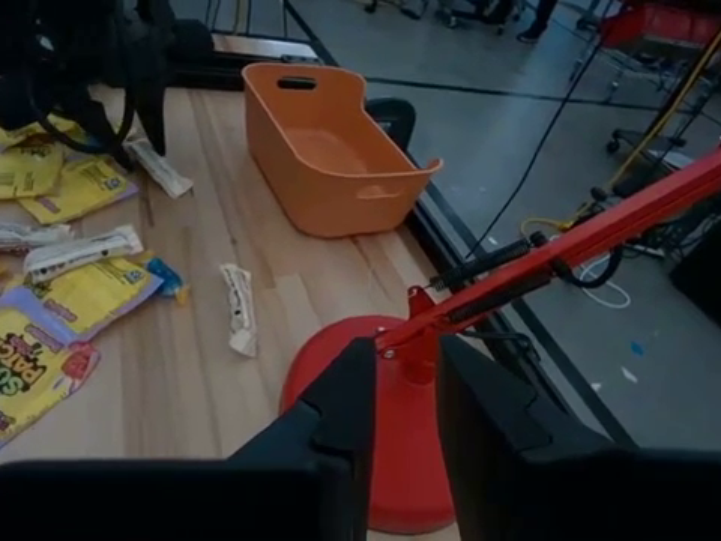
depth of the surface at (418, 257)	0.467 metres.
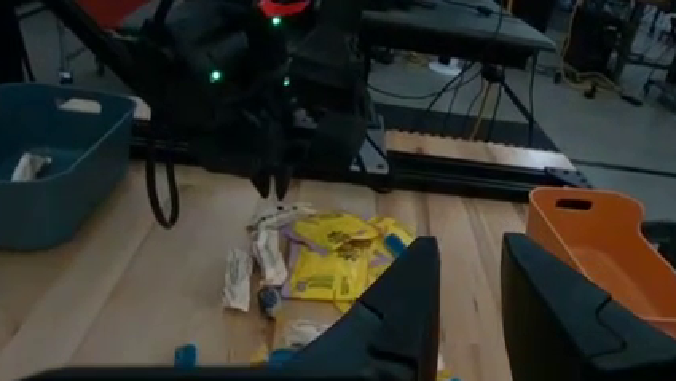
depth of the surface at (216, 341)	0.426 metres.
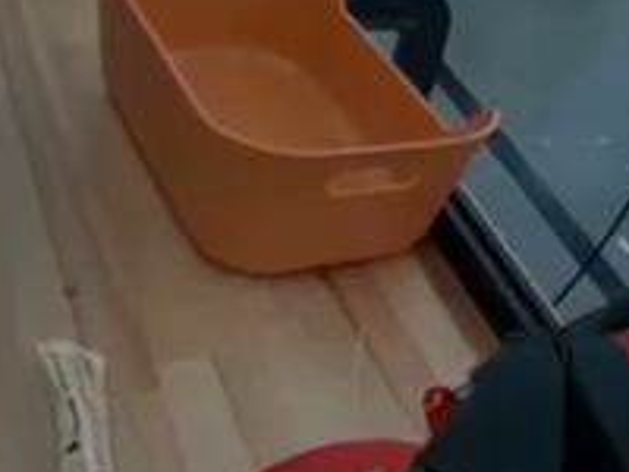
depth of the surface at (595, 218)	2.106 metres.
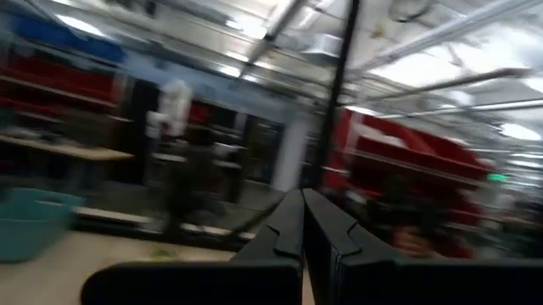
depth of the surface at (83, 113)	2.877 metres.
